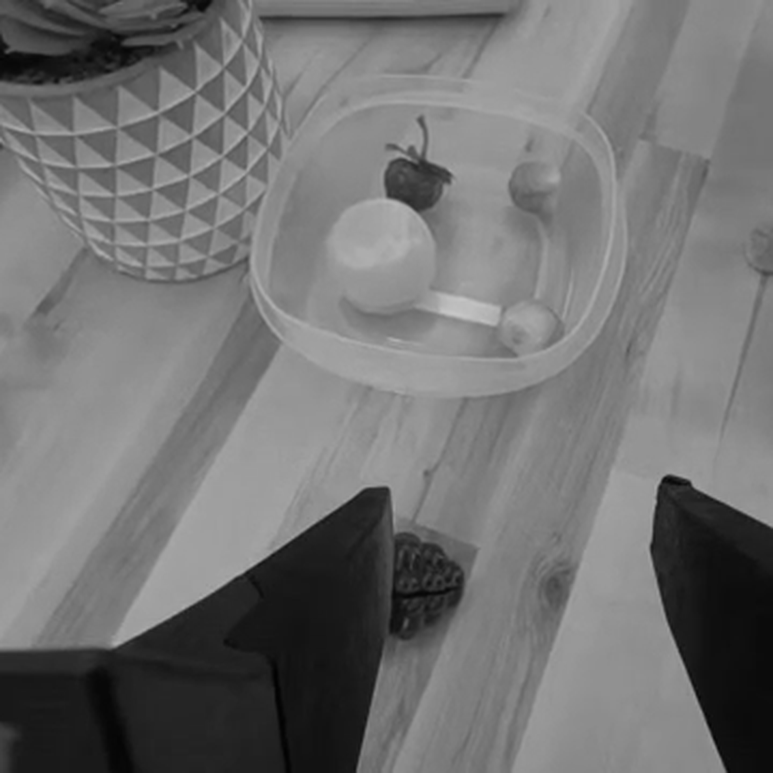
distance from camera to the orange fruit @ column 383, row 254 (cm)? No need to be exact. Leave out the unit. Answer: 32
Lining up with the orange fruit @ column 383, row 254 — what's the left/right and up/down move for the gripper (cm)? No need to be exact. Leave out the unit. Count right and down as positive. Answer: -4, -1
